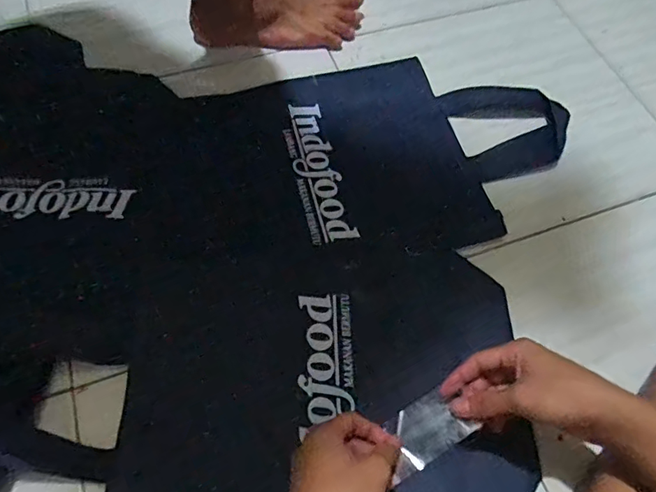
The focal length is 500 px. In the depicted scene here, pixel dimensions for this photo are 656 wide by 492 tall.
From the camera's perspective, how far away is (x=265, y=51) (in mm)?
741

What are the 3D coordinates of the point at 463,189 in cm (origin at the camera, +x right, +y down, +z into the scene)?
(17.4, -7.3, 63.0)

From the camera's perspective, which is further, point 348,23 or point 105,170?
point 348,23

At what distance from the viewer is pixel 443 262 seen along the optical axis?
22.37 inches

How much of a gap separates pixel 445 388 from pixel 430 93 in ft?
1.408

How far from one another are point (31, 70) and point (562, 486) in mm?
838

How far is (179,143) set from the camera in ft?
2.110

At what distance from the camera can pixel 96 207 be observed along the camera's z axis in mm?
604

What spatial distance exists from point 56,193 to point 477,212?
19.98 inches

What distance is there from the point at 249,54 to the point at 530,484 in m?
0.652

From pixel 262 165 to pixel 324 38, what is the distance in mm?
245

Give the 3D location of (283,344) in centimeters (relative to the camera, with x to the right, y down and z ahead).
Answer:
(-4.6, 10.2, 52.5)

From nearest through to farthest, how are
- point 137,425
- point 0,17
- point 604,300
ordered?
point 137,425, point 604,300, point 0,17

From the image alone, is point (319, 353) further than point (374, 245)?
No

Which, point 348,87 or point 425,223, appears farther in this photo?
point 348,87

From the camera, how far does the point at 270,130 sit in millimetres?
665

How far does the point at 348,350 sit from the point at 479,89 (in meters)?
0.424

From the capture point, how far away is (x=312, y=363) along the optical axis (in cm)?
51.9

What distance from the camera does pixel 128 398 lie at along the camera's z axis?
501 millimetres

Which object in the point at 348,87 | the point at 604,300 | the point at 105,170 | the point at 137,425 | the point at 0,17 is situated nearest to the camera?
the point at 137,425

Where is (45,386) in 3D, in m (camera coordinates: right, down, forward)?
(-0.279, 0.140, 0.518)

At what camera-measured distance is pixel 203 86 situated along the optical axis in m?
0.700

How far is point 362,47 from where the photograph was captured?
0.750 meters
